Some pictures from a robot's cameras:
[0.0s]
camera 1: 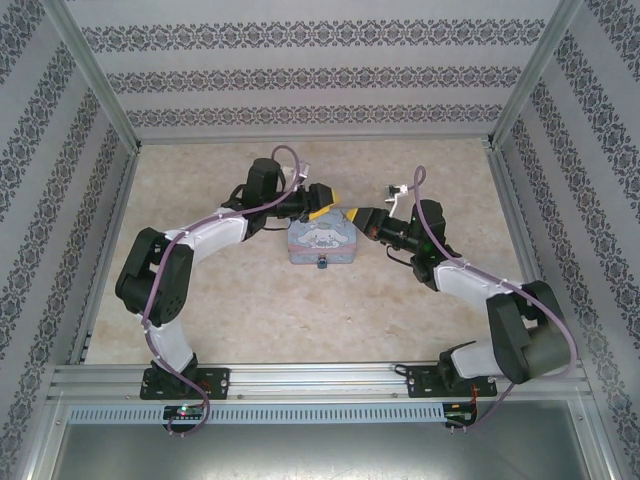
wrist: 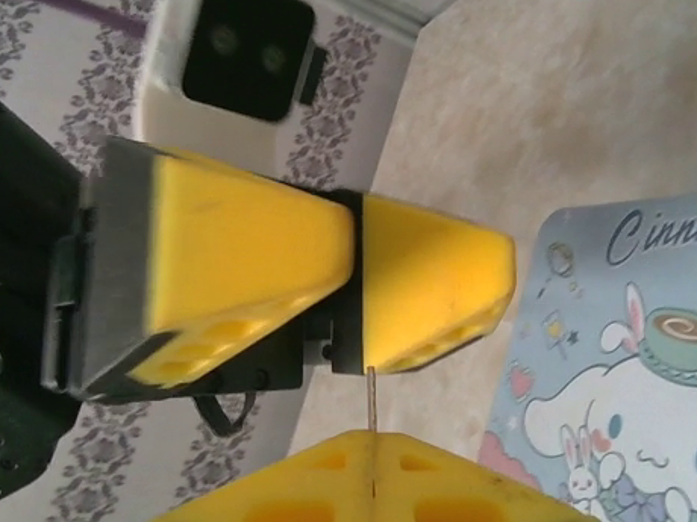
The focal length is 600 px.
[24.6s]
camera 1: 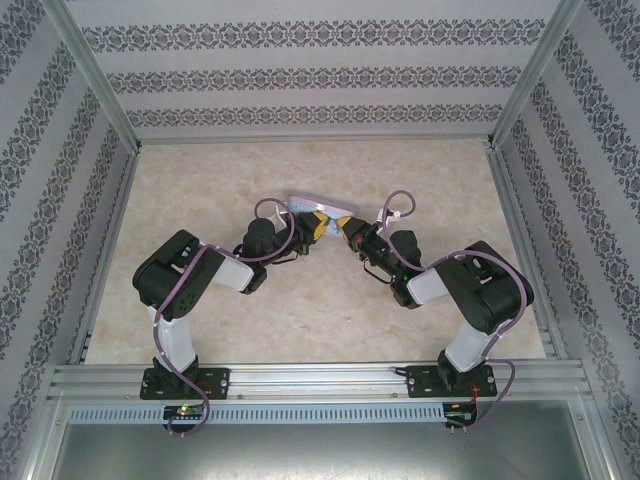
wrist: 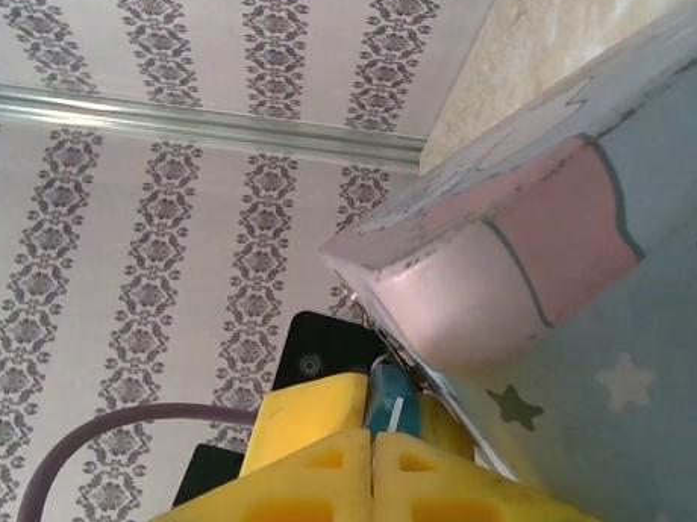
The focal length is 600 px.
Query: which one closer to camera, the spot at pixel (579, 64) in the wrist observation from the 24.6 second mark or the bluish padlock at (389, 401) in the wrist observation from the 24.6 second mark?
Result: the bluish padlock at (389, 401) in the wrist observation from the 24.6 second mark
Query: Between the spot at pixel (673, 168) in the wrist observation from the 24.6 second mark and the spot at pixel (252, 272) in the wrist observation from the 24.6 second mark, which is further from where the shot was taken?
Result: the spot at pixel (252, 272) in the wrist observation from the 24.6 second mark
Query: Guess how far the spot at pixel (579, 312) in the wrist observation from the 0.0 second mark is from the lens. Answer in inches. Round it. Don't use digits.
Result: nine inches
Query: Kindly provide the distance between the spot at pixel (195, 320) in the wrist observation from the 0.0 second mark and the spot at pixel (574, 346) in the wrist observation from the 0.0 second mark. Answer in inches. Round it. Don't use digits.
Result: seven inches
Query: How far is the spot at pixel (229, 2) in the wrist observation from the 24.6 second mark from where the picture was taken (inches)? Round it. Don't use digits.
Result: twenty-four inches
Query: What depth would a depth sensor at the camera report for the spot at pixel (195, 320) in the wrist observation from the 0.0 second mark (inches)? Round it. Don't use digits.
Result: four inches
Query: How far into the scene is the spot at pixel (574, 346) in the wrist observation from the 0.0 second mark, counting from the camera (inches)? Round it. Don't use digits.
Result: nine inches
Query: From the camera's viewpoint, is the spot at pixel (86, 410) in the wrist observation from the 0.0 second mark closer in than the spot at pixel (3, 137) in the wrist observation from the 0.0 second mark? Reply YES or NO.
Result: NO
